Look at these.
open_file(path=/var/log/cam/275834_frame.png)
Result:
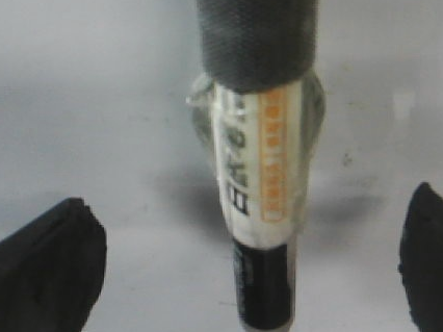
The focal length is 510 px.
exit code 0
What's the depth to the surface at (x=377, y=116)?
The depth is 0.121m.

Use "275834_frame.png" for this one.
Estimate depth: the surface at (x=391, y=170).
I'd say 0.134m.

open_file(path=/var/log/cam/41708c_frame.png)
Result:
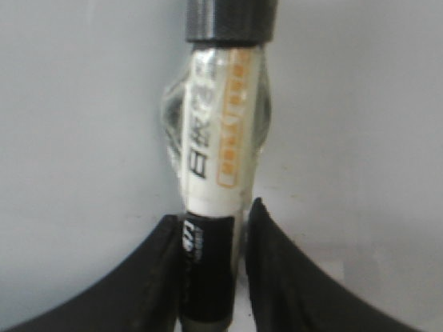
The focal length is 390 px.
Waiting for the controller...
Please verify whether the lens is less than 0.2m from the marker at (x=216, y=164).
Yes.

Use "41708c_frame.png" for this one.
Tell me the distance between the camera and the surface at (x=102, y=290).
The depth is 0.077m.

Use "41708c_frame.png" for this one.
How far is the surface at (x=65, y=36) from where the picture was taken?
Roughly 0.099m.

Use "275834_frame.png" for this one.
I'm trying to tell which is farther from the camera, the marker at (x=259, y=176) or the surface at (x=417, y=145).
The surface at (x=417, y=145) is deeper.

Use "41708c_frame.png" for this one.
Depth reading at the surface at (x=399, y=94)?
That's 0.114m.

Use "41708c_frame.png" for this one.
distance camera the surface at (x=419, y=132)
Looks like 0.119m.

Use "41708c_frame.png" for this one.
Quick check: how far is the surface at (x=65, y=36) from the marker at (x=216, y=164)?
Just about 0.050m.

